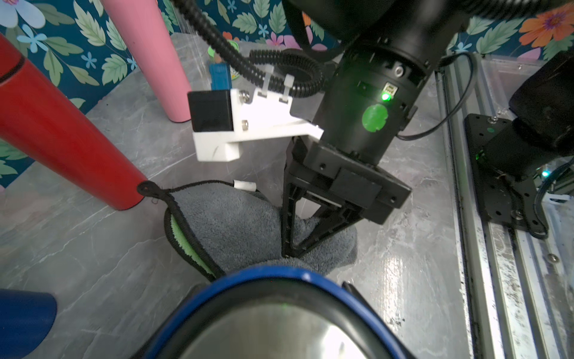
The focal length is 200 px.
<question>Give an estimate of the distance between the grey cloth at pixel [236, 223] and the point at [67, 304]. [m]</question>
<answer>The distance is about 0.259 m.</answer>
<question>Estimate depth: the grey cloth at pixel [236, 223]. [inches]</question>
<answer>Estimated at 6.8 in.</answer>
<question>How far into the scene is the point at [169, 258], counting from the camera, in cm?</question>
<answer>Roughly 26.8 cm.</answer>
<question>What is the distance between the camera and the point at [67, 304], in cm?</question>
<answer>The camera is 24.5 cm from the point at [67, 304].</answer>
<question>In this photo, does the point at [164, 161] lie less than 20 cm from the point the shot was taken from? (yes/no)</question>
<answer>No</answer>
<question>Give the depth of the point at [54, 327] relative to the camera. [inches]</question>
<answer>Somewhere near 9.2 in.</answer>
